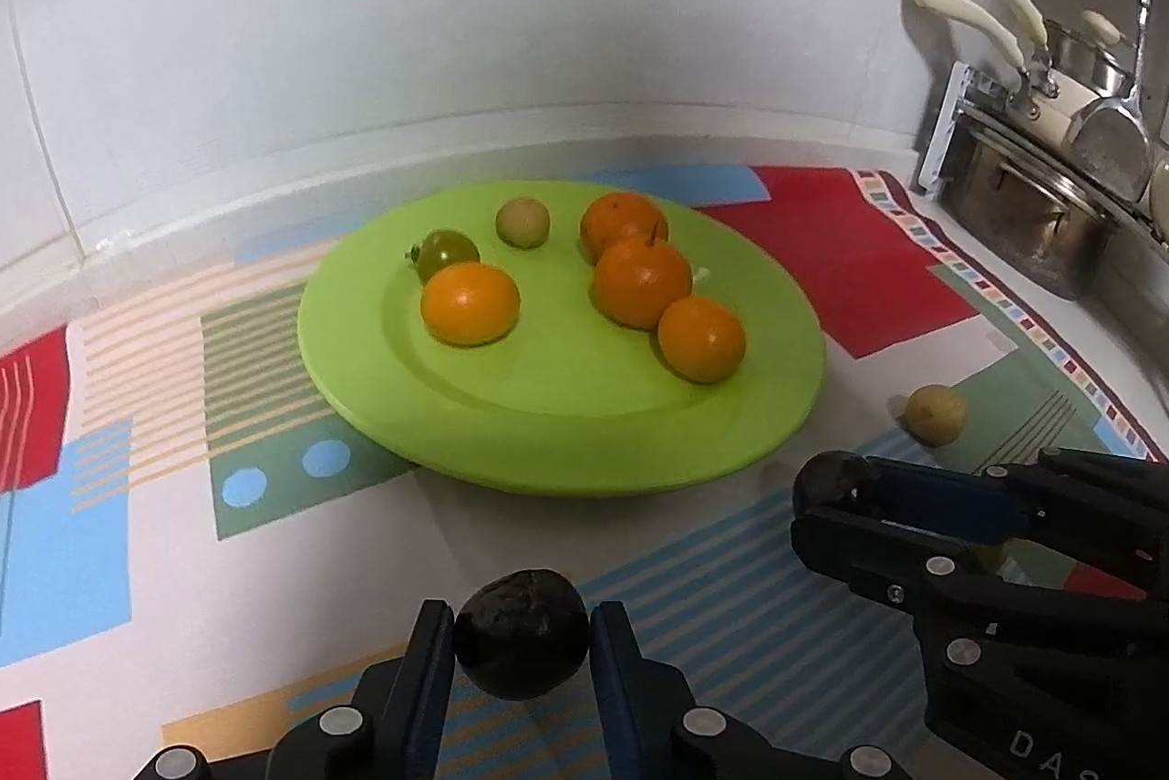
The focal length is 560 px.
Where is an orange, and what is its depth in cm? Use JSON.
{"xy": [470, 302], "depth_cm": 19.6}
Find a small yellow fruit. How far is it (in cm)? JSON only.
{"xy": [936, 413], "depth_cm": 18.2}
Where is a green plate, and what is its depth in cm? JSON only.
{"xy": [571, 405], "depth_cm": 19.4}
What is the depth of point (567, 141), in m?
0.284
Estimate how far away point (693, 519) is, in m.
0.170
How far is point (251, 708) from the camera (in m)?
0.128
